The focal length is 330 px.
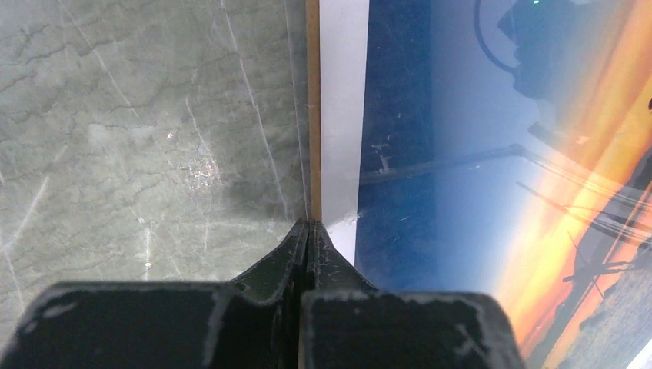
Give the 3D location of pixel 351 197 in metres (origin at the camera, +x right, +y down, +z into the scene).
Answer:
(0.012, 0.005, 0.151)

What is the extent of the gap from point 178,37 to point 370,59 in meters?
0.07

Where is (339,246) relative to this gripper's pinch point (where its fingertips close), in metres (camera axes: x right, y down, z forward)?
(0.013, 0.012, 0.016)

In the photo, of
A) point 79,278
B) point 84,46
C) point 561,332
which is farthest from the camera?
point 561,332

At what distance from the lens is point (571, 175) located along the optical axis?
17.3cm

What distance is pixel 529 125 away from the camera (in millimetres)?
151

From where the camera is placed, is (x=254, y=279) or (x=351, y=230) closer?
(x=254, y=279)

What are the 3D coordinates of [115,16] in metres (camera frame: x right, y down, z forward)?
(-0.064, -0.052, 0.101)

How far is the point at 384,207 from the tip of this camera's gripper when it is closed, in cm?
3.7

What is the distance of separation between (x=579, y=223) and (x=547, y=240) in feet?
0.07

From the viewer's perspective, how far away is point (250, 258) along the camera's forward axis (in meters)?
0.16

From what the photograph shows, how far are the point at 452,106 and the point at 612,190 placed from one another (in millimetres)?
125

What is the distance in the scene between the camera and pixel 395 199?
0.517 ft

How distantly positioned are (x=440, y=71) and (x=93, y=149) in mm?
134

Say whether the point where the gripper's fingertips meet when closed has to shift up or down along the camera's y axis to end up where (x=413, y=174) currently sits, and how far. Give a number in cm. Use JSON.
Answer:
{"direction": "up", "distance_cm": 2.3}

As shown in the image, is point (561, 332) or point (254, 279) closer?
point (254, 279)

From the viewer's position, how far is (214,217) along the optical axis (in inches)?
5.72

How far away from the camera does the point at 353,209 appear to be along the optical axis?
156 millimetres

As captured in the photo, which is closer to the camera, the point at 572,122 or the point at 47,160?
the point at 47,160

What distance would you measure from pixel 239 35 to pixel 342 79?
0.127ft

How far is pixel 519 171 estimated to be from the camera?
164 mm

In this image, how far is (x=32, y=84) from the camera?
0.11 m

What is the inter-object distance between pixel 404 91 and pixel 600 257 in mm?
193

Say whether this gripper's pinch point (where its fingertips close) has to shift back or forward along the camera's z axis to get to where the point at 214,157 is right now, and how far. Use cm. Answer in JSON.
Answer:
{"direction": "back", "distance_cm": 1.8}

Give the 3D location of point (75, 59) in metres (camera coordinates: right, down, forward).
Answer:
(-0.080, -0.041, 0.105)

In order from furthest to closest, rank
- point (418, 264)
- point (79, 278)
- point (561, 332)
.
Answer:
point (561, 332)
point (418, 264)
point (79, 278)

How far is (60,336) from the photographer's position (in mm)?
31
